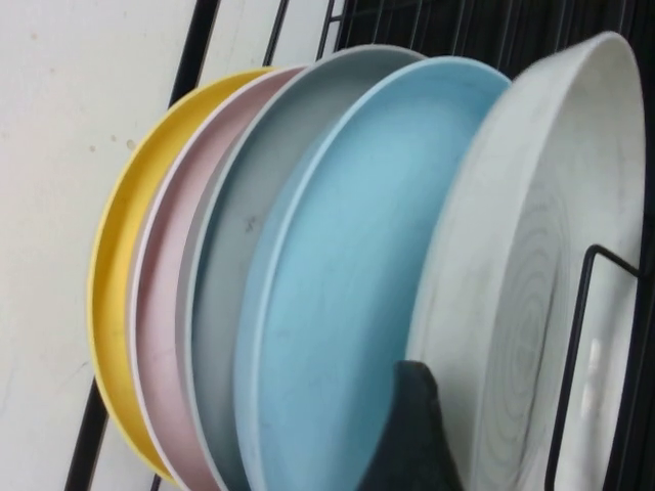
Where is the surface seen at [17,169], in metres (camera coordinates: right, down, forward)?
(-0.132, -0.037, 0.270)

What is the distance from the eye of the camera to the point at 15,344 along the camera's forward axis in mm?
275

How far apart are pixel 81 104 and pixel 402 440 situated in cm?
25.7

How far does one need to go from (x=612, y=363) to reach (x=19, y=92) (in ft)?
0.948

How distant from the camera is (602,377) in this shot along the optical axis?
28.0 centimetres

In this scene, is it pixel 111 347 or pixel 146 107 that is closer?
pixel 111 347

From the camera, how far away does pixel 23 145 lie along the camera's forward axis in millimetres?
271

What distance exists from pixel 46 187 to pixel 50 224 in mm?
17

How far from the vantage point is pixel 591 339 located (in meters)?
0.272

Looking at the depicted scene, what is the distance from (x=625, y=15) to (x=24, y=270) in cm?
33.2

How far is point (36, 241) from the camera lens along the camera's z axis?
0.910 feet

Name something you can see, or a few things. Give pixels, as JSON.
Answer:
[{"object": "white plate", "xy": [553, 257]}, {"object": "light blue plate", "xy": [348, 308]}]

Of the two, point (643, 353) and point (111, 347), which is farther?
point (643, 353)

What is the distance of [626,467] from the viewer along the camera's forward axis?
0.284 m

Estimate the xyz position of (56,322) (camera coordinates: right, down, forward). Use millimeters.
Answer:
(-123, 32, 288)

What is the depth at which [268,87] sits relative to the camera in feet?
0.794

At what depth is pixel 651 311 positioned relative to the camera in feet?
0.944
